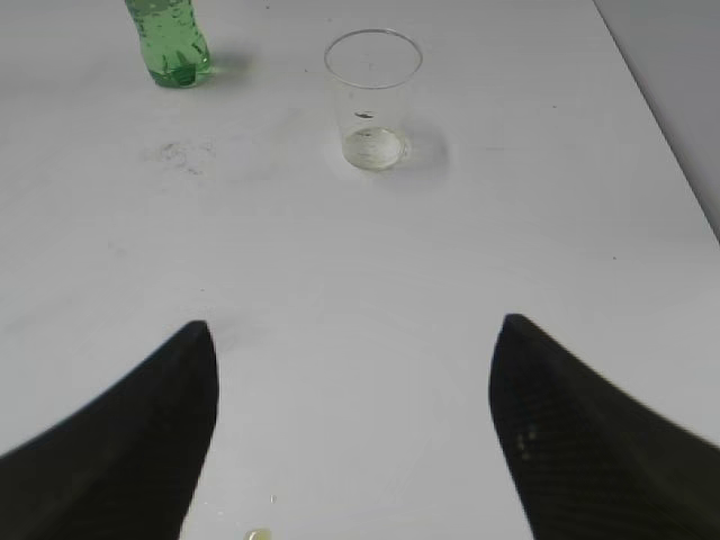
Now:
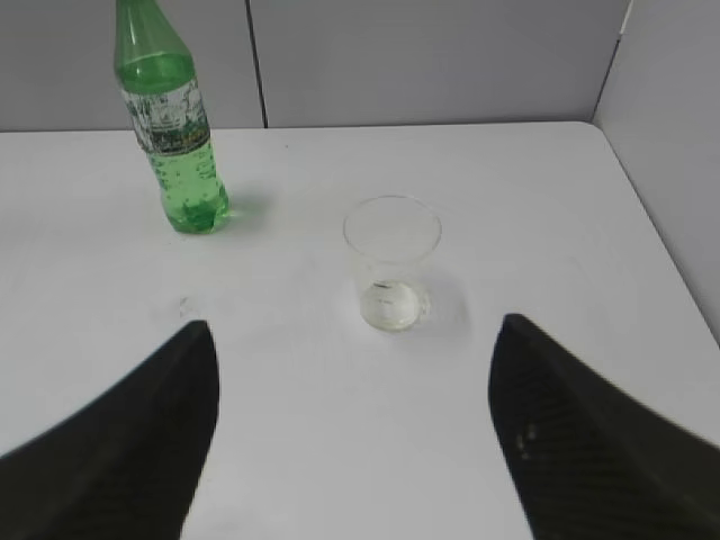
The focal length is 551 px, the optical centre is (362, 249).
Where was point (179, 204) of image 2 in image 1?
[159, 53]
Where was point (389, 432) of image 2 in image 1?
[371, 253]
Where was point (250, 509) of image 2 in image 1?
[241, 314]
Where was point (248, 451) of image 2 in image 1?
[237, 270]
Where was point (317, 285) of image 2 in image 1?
[301, 132]
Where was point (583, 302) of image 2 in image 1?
[560, 143]
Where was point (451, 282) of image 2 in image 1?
[433, 129]
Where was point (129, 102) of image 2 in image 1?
out of view
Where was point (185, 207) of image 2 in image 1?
[165, 58]
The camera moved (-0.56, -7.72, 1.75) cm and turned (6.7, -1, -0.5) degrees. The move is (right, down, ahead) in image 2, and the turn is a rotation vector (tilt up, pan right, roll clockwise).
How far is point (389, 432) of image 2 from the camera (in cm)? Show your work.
Same point in image 1: (371, 253)
Lens distortion: small
With the camera's turn undone = (371, 253) rotated by (-6.7, 1, 0.5) degrees = (380, 318)
Disparity in y = 318 − 432 = -114 px
Pixels from centre = 318 − 249 = 69 px
Depth = (focal length × move down − pixels from centre × move ahead) ÷ disparity = (551 × (-7.72) − 69 × 1.75) ÷ (-114) = (-4253.72 − 120.75) ÷ (-114) = -4374.47 ÷ (-114) = 38.4 cm
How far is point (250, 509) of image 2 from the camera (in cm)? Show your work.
Same point in image 1: (241, 314)
Lens distortion: small
With the camera's turn undone = (241, 314) rotated by (-6.7, 1, 0.5) degrees = (248, 379)
Disparity in y = 379 − 509 = -130 px
Pixels from centre = 379 − 249 = 130 px
Depth = (focal length × move down − pixels from centre × move ahead) ÷ disparity = (551 × (-7.72) − 130 × 1.75) ÷ (-130) = (-4253.72 − 227.5) ÷ (-130) = -4481.22 ÷ (-130) = 34.5 cm
